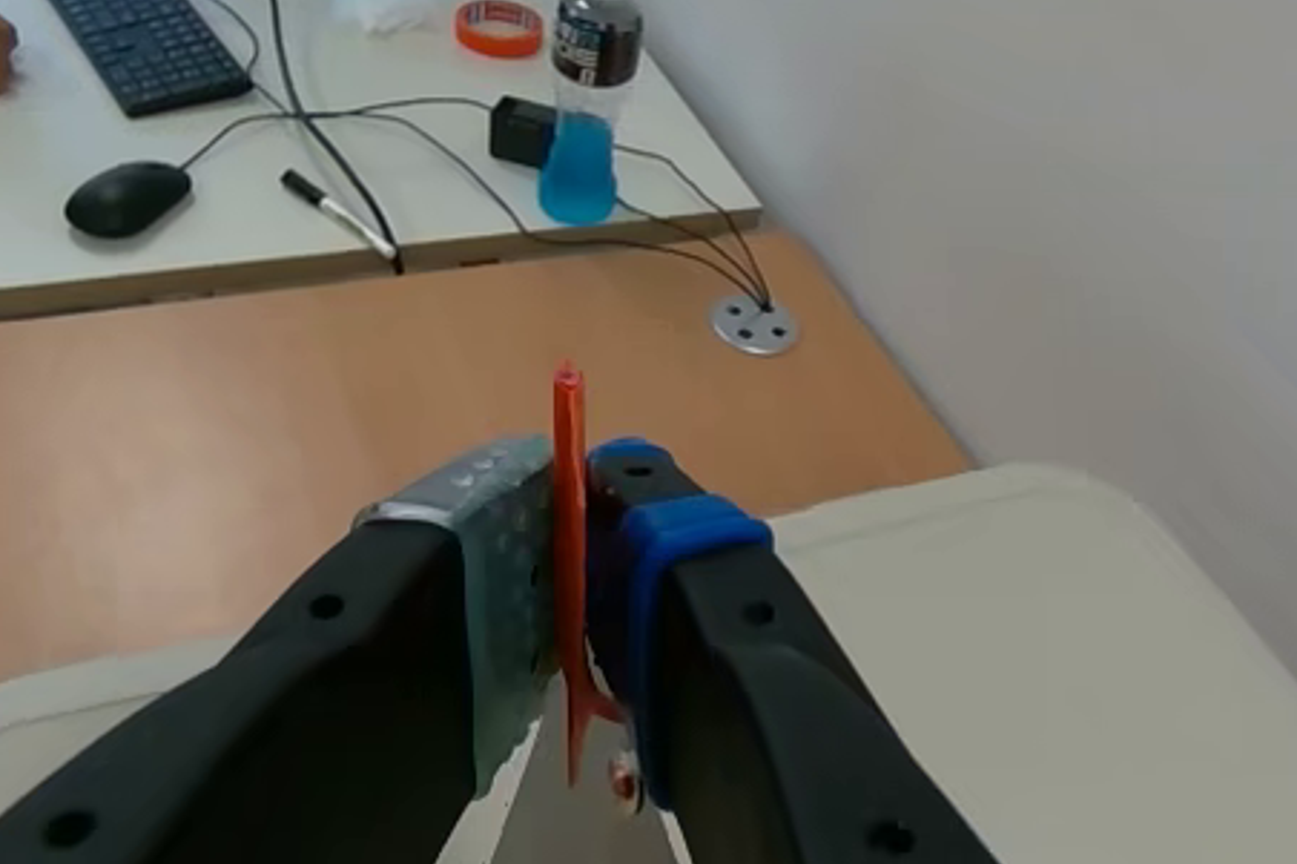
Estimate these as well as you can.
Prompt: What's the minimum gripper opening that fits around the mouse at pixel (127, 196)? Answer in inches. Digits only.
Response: 2

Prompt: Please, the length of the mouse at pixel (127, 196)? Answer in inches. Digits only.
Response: 4

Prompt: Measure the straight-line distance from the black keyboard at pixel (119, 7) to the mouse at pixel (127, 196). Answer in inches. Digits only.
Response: 13

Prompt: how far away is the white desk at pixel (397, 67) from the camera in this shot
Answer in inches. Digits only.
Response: 43

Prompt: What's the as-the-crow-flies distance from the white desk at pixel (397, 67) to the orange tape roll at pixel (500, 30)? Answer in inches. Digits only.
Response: 5

